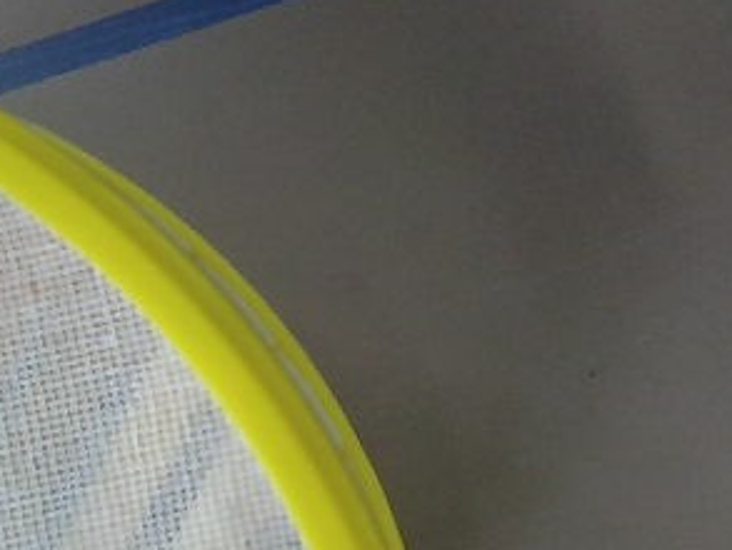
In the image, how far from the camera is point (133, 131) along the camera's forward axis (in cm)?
29.0

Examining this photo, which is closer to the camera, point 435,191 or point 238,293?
point 238,293

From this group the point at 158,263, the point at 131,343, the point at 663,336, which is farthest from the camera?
the point at 663,336

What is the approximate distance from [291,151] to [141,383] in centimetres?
14.2

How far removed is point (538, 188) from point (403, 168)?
0.03 m

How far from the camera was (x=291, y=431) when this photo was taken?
12.3 cm

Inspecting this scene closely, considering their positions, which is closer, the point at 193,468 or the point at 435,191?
the point at 193,468

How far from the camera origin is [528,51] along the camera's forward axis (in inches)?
11.32

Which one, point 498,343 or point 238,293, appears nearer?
point 238,293

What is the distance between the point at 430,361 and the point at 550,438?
0.04 meters

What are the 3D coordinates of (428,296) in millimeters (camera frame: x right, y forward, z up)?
(15, 284, -5)

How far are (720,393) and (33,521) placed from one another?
18.0 cm

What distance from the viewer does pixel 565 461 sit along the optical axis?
280mm

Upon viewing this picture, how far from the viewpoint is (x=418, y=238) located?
285 mm

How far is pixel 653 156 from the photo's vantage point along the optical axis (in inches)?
11.19

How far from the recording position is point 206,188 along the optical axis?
288 millimetres

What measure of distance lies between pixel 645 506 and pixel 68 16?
0.19 m

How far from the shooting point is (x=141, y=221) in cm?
12.7

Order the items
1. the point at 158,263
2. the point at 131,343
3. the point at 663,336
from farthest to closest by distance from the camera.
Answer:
1. the point at 663,336
2. the point at 131,343
3. the point at 158,263

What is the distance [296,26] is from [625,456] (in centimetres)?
13.3

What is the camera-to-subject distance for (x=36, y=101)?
0.958ft

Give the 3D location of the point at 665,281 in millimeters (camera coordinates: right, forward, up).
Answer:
(72, 282, -2)

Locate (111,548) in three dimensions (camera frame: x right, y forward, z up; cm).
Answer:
(-3.5, 15.6, -3.8)
